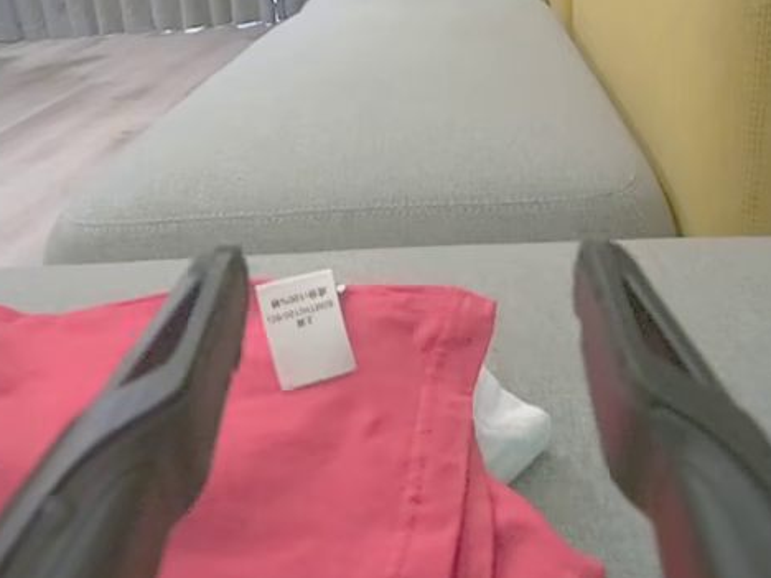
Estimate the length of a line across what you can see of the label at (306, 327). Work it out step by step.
Actual size ≈ 3.3 cm
Endpoints: (293, 277), (320, 381)
Apparent size = √((320 - 293)² + (381 - 277)²) = 107 px
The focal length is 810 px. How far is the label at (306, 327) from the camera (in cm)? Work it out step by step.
Distance = focal length · actual size / apparent size = 810 · 3.3 / 107 = 25.0 cm
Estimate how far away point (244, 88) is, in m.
1.005
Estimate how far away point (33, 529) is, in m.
0.070
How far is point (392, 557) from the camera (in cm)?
21.2
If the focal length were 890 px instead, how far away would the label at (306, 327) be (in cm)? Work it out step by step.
Distance = focal length · actual size / apparent size = 890 · 3.3 / 107 = 27.4 cm
